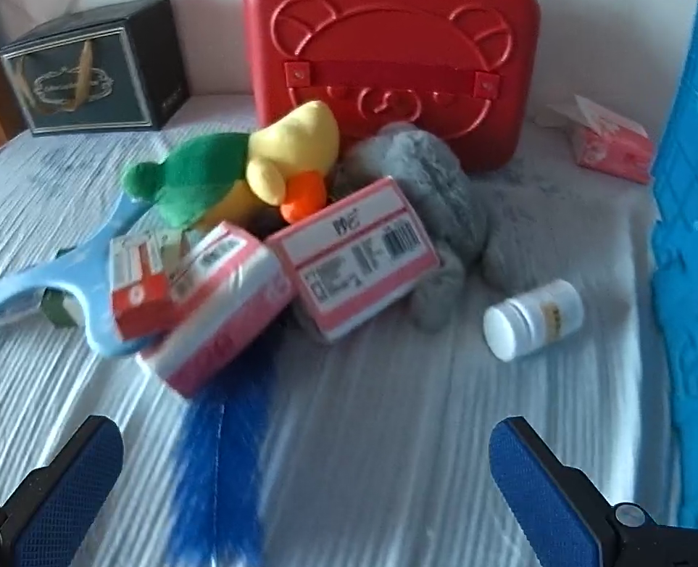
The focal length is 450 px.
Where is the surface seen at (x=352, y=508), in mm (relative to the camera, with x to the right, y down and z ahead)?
(5, 142, 257)

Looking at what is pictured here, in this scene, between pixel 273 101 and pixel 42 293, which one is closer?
pixel 42 293

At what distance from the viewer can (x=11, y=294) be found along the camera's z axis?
32.4 cm

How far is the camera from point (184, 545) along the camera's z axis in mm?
235

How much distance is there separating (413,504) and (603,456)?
14.7 centimetres

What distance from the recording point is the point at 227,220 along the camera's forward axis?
14.13 inches

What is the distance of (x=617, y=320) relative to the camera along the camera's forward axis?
345mm

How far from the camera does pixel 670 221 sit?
0.915 feet

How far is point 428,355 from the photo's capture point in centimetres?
33.0

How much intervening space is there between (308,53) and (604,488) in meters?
0.43

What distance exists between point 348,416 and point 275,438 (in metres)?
0.05

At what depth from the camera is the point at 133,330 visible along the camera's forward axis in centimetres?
24.7

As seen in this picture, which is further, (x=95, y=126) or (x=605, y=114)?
(x=95, y=126)

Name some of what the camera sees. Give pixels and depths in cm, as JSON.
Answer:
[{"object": "pink tissue pack", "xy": [606, 143], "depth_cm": 46.1}, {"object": "white pill bottle", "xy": [533, 320], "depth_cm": 30.6}, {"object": "red carry case", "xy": [388, 63], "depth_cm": 36.9}, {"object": "grey plush toy", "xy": [432, 179], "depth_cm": 33.8}, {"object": "dark gift box", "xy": [98, 77], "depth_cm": 48.2}, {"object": "plush duck", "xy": [243, 172], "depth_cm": 35.1}]

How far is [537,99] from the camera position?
53.3 cm

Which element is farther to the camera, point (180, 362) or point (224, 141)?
point (224, 141)

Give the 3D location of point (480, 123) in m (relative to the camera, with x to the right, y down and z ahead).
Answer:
(0.130, -0.155, 0.404)

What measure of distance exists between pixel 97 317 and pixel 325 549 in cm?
21.8
